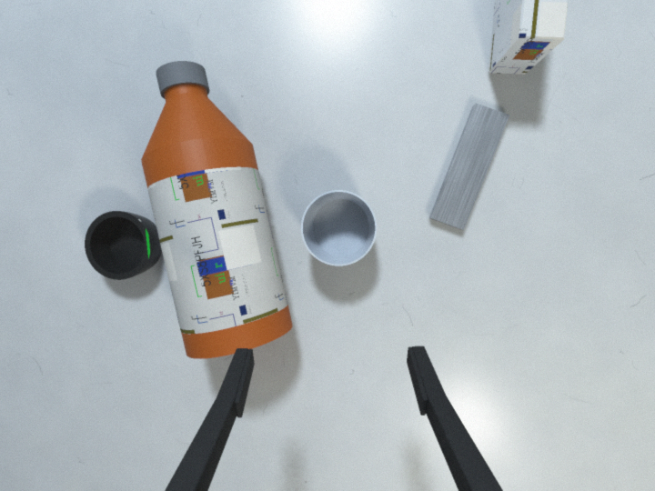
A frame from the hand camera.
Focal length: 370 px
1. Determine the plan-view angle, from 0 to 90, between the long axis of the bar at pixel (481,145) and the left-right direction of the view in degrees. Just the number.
70
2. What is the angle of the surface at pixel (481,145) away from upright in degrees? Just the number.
90
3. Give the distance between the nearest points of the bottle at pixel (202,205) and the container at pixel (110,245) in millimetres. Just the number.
20
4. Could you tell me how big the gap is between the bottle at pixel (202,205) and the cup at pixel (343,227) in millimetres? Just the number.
19
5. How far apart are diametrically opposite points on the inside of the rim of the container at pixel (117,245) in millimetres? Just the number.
40
